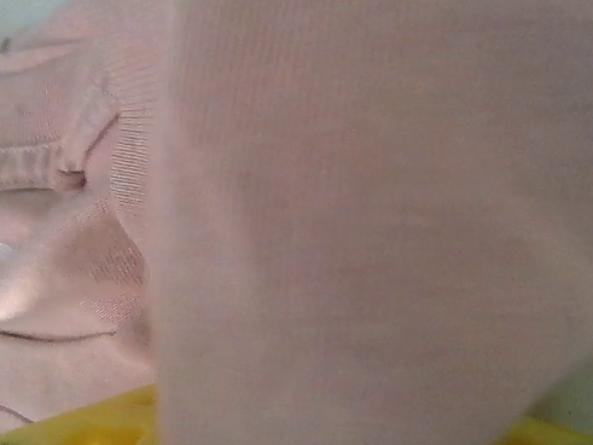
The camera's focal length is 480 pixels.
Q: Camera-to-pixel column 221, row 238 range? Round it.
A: 0.06 meters
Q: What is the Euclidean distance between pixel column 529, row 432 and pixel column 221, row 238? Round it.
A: 0.05 meters
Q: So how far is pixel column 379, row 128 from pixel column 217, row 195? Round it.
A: 0.02 meters
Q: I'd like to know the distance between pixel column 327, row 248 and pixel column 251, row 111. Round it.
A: 0.02 meters
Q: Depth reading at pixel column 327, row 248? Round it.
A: 0.06 meters
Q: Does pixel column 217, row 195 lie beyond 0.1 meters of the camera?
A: Nope
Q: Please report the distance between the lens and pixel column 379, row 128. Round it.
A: 0.06 meters
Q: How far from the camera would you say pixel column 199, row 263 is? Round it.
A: 0.06 meters
